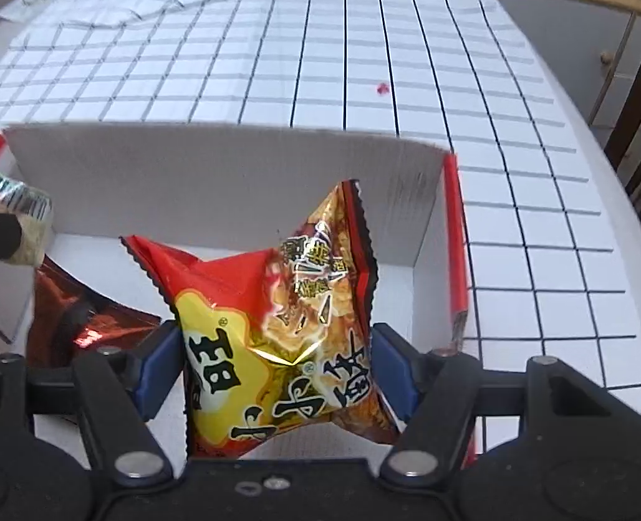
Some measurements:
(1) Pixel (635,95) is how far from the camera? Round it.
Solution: ~0.62 meters.
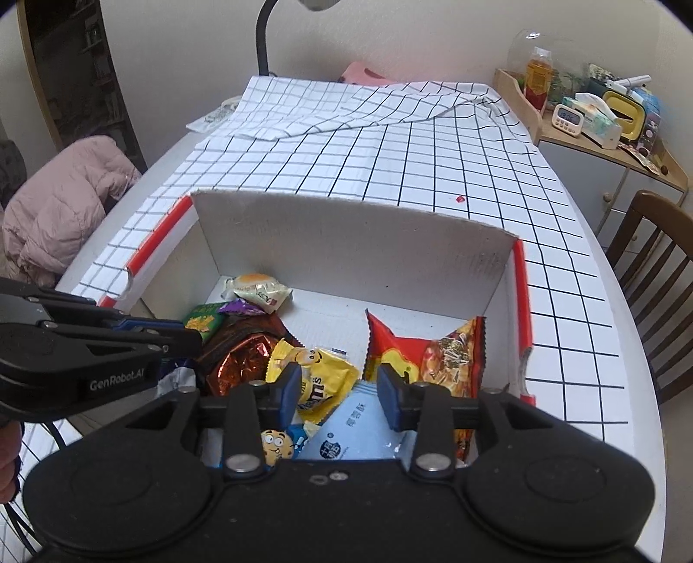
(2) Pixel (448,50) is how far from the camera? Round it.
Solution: ~0.67 meters.
